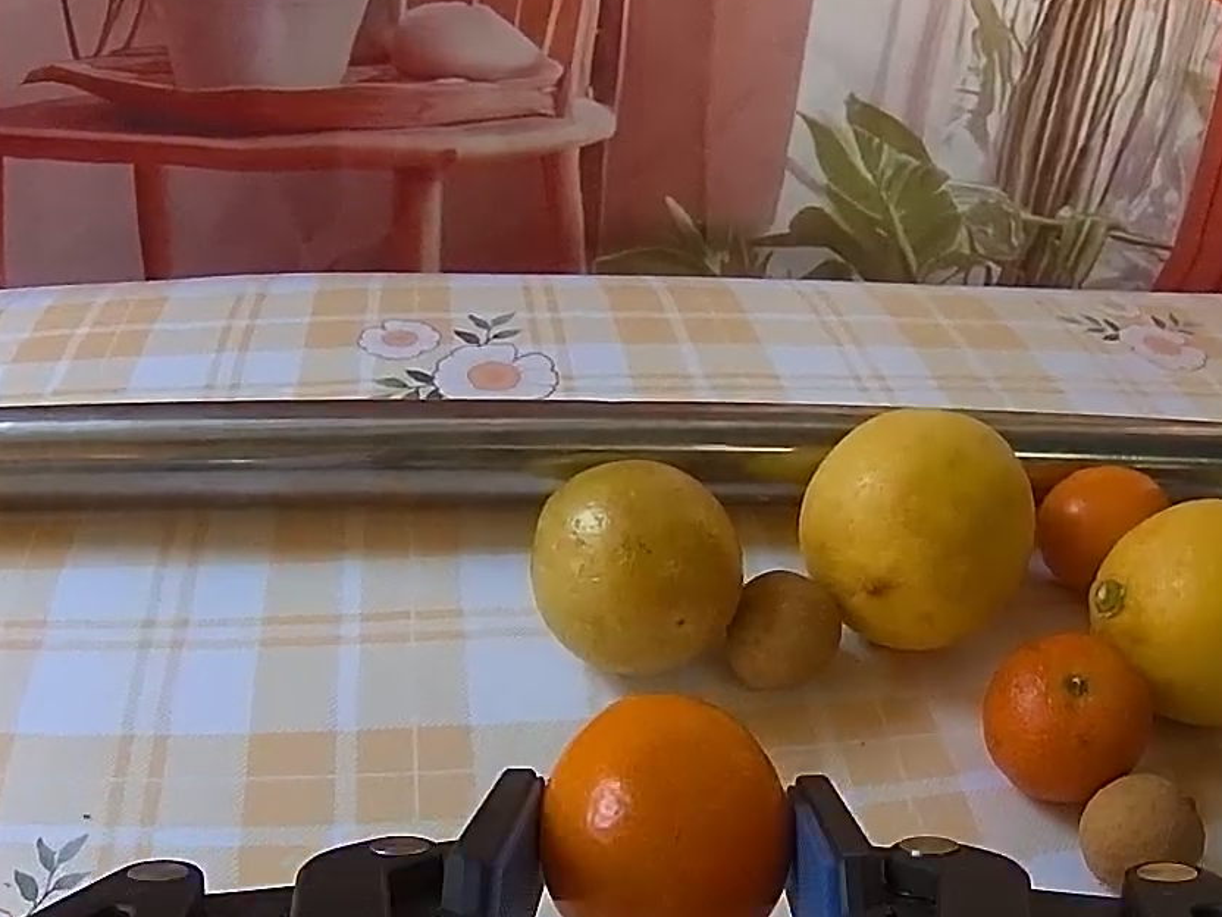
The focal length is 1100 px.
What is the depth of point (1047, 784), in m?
0.220
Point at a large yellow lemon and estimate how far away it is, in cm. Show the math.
Position in the image: (918, 515)
Edges: (849, 435), (991, 614)
Size in the image = √((991 - 849)² + (614 - 435)²) = 228 px
True size ≈ 5.2 cm
Depth = focal length × true size / size in the image = 1100 × 5.2 / 228 = 25.1 cm
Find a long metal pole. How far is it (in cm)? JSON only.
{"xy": [193, 448], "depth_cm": 26.2}
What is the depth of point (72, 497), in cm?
26.1
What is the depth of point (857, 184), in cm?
68.1
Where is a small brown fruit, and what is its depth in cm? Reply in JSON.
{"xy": [1139, 819], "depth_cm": 20.3}
